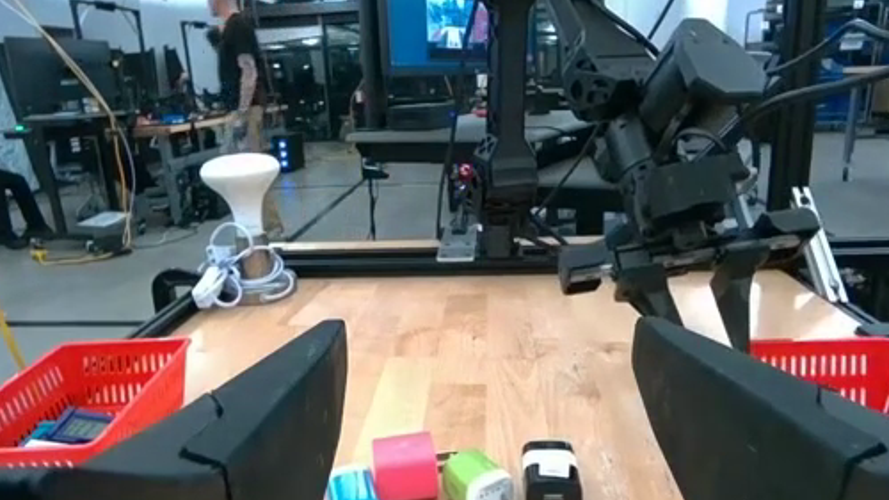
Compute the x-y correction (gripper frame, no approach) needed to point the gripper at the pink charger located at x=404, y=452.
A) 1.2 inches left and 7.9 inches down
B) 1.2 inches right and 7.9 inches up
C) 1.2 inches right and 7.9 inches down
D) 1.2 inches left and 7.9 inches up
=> A
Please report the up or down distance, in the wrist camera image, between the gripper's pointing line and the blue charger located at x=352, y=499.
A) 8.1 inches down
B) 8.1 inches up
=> A
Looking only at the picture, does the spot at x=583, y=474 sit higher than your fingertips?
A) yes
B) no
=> B
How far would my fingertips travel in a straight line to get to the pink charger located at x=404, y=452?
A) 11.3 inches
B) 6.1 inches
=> A
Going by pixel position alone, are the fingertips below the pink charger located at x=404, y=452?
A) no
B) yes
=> A
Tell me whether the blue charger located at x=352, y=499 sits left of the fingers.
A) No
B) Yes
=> B
